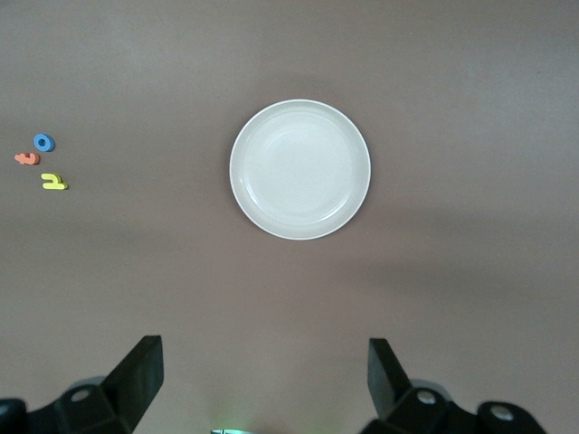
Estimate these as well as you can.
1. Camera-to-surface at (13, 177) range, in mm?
538 millimetres
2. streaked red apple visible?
nope
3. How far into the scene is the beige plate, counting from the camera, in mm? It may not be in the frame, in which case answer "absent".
512 millimetres
